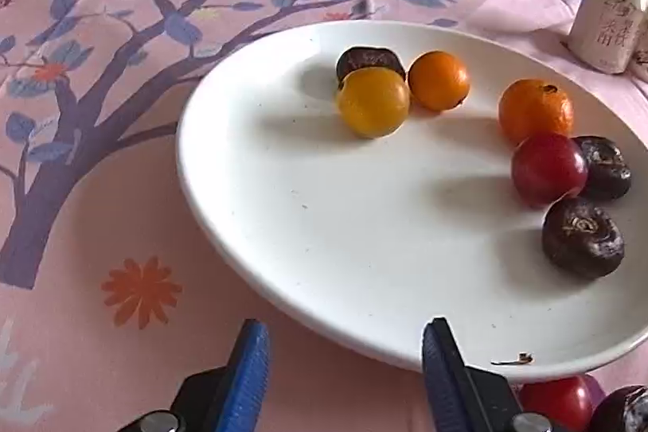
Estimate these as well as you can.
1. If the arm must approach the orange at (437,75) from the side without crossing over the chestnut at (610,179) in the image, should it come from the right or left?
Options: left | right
left
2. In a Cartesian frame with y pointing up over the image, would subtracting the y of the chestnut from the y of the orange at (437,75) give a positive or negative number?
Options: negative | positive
positive
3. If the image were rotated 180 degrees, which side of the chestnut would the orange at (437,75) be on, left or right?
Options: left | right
right
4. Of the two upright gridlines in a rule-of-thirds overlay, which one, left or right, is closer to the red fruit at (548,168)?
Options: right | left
right
